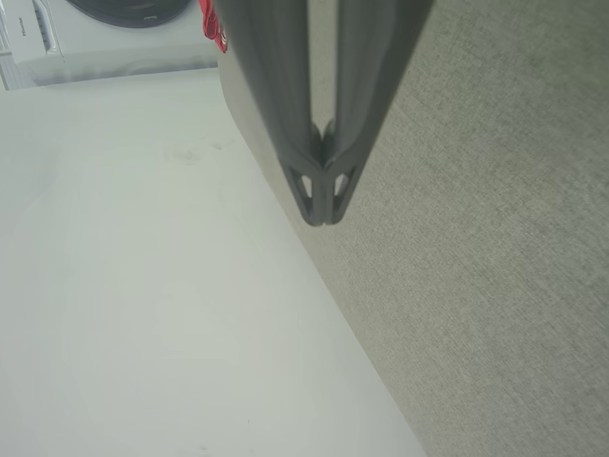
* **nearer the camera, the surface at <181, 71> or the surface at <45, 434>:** The surface at <45, 434>
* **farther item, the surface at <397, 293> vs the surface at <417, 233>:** The surface at <397, 293>
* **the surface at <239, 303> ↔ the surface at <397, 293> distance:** 43.7 cm
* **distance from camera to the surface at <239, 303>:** 64.2 cm
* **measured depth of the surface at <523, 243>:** 16.1 cm
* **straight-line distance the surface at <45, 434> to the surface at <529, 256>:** 70.9 cm
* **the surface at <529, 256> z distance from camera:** 16.0 cm
